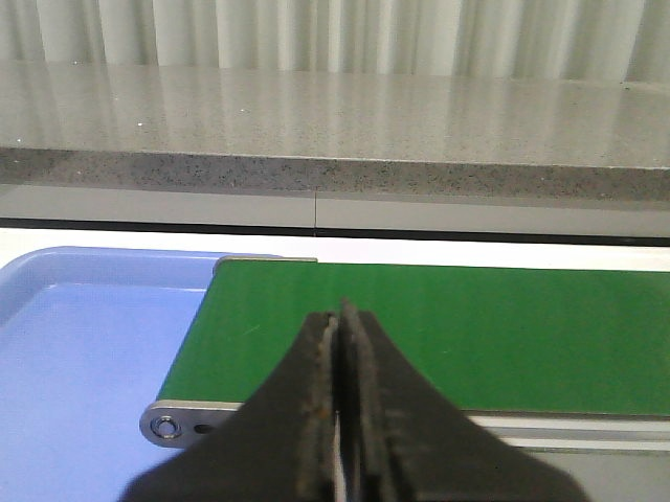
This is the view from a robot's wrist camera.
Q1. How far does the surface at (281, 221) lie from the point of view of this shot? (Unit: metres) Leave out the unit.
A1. 0.585

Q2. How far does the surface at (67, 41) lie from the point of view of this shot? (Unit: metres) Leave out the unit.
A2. 0.970

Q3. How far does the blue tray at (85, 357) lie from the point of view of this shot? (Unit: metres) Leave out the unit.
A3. 0.385

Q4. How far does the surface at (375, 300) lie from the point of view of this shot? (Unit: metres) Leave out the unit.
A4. 0.351

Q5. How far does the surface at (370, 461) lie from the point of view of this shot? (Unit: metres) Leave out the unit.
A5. 0.061

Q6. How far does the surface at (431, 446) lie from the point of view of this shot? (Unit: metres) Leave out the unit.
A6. 0.062

